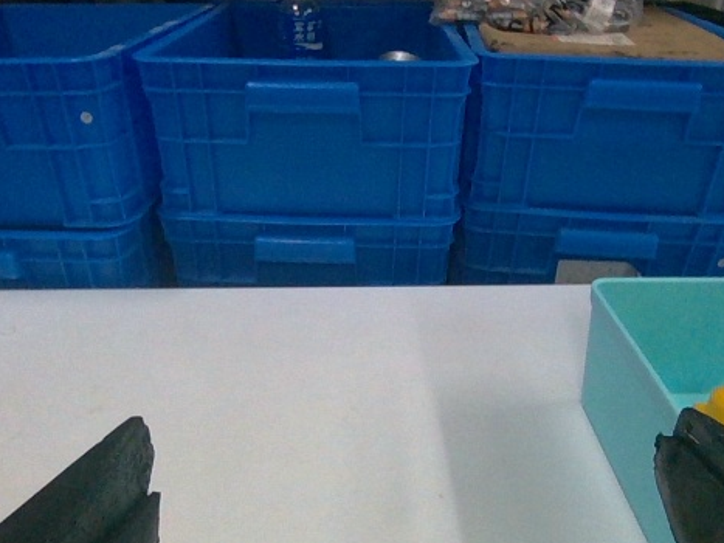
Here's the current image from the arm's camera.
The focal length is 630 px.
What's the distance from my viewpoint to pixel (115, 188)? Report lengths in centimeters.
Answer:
Approximately 58.9 cm.
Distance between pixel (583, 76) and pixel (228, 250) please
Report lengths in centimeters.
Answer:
Approximately 39.3 cm.
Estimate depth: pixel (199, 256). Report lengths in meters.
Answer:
Approximately 0.667 m.
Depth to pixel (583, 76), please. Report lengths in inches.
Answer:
Approximately 23.7 in.
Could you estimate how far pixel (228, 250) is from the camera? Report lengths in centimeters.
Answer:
Approximately 66.1 cm.
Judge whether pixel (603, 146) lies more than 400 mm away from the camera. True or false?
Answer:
True.
